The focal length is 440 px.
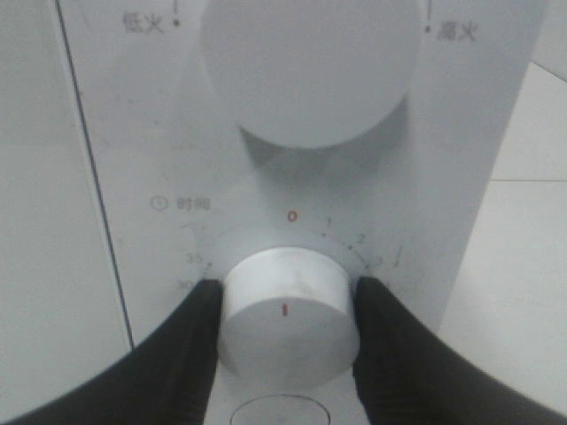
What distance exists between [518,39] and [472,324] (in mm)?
217

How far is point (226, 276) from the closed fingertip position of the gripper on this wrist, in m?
0.018

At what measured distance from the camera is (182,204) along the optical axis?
0.355 feet

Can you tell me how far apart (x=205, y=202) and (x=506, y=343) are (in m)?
0.223

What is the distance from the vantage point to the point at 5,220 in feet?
0.361

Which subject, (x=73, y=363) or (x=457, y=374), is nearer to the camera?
(x=457, y=374)

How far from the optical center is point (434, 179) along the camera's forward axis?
4.21 inches

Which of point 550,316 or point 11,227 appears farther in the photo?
point 550,316

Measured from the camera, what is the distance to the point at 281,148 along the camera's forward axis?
0.331 ft

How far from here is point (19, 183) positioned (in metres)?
0.105

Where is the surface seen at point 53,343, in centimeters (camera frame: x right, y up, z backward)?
(-6.9, -4.4, -13.4)

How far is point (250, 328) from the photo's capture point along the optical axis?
0.354 feet

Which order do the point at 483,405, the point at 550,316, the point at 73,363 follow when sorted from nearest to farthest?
the point at 483,405
the point at 73,363
the point at 550,316

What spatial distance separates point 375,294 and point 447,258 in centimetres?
2.7

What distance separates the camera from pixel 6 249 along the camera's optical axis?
0.115m

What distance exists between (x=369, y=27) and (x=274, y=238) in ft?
0.196

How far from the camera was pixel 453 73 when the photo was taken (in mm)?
93

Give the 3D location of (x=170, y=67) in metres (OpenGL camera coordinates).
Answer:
(-0.023, 0.026, -0.090)

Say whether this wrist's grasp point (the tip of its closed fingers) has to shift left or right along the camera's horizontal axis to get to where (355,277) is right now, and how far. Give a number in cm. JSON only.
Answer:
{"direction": "right", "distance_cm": 2.0}

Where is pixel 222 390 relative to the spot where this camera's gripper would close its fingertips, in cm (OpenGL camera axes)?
(-2.0, -3.3, -2.7)

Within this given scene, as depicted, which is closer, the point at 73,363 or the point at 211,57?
the point at 211,57

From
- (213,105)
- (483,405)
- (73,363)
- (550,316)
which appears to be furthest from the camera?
(550,316)

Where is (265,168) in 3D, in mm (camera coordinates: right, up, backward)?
(-4, 6, -103)

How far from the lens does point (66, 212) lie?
0.358 ft

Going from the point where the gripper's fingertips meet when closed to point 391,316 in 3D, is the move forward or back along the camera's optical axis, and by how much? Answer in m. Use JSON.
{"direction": "back", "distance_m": 0.025}

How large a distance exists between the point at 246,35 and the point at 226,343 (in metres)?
0.074

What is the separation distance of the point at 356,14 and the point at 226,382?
0.395 feet
